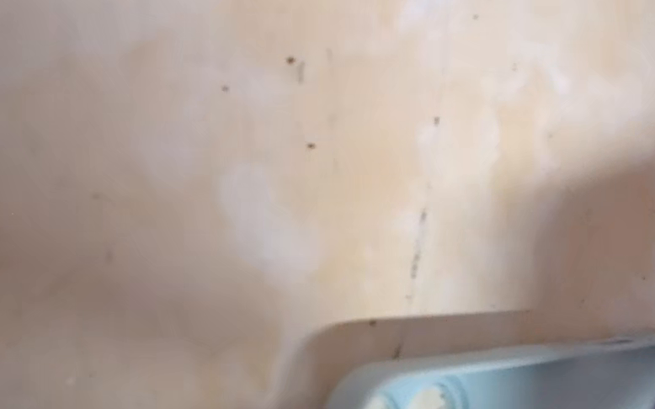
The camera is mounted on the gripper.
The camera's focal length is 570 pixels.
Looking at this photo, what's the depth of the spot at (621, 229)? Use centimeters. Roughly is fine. Roughly 17 cm.
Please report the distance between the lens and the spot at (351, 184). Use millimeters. Roughly 122 mm.
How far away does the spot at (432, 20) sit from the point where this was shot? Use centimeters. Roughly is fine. Roughly 13 cm.
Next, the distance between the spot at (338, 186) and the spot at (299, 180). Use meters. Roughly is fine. Roughly 0.01 m.
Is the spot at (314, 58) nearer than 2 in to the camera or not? No.
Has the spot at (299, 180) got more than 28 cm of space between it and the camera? No.
